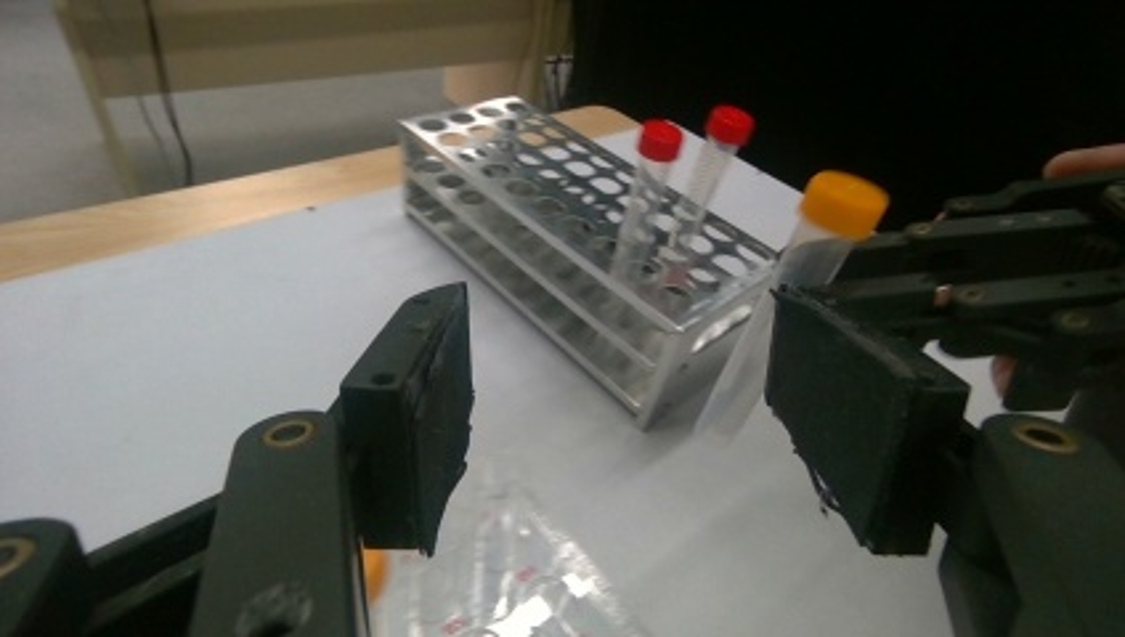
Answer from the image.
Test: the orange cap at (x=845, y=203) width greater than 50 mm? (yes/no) No.
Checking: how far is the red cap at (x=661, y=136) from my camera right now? 264 mm.
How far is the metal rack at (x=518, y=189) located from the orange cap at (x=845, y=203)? 214 mm.
